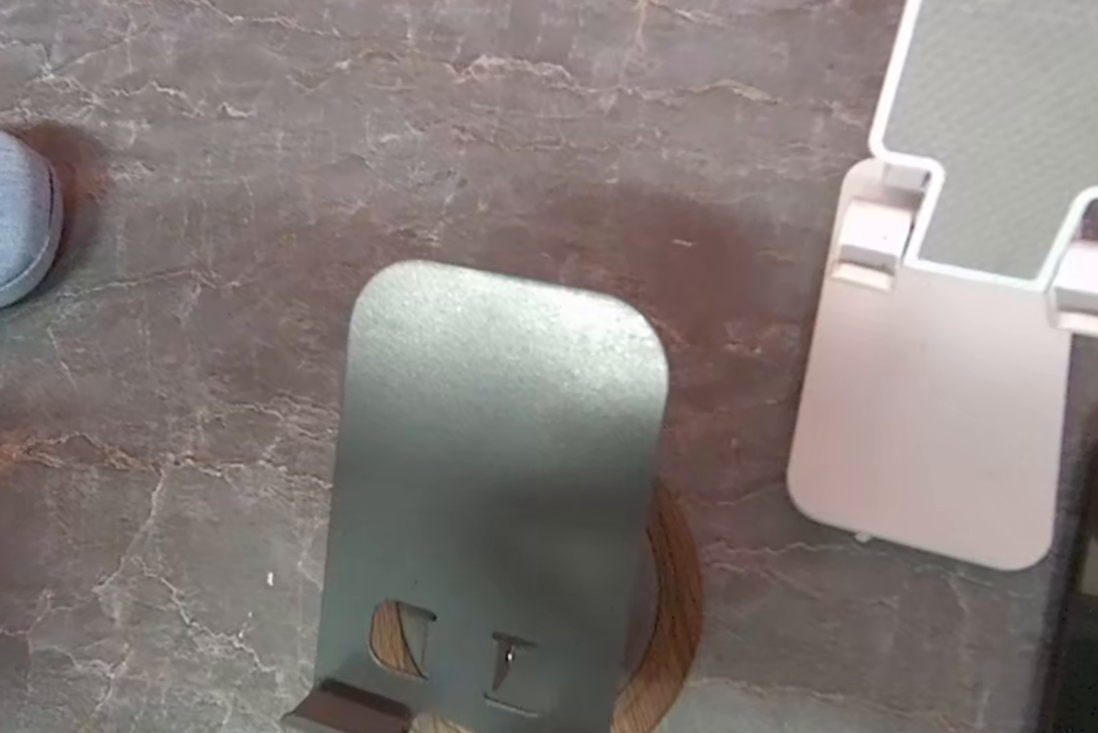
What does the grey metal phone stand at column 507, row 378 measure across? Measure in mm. About 68 millimetres.
